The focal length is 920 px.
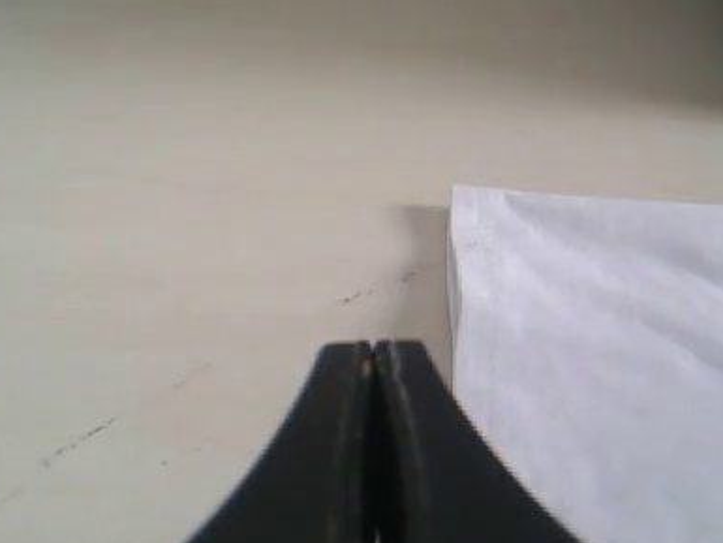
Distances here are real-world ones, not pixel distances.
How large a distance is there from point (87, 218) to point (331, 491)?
375 mm

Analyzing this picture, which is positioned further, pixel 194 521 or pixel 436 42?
pixel 436 42

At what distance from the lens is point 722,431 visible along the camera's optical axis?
32.7cm

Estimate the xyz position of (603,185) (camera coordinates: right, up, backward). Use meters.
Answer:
(0.116, 0.041, -0.442)

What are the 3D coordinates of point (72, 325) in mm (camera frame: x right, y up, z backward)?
(-117, -21, -381)

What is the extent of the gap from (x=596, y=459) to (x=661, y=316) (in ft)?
0.247

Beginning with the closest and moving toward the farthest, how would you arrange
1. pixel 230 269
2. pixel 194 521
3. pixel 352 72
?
pixel 194 521 → pixel 230 269 → pixel 352 72

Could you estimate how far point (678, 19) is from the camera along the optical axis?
0.573m

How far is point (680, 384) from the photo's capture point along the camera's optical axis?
0.343 m

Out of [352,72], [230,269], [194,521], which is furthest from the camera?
[352,72]

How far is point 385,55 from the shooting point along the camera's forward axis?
0.550 m

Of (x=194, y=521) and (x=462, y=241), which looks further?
(x=462, y=241)

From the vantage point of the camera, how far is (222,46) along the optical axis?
1.850 ft

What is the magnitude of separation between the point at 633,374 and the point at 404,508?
28.4 cm

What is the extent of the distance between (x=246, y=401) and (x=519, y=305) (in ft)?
0.381

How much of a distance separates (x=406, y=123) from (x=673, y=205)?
14.9cm

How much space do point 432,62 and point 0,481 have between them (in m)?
0.332

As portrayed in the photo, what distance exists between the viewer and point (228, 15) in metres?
0.596

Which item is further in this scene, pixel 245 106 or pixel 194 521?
pixel 245 106

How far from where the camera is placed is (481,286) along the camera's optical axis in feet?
1.276

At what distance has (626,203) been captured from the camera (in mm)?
417

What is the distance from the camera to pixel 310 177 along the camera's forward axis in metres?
0.456

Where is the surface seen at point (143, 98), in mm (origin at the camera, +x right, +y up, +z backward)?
(-124, 98, -519)
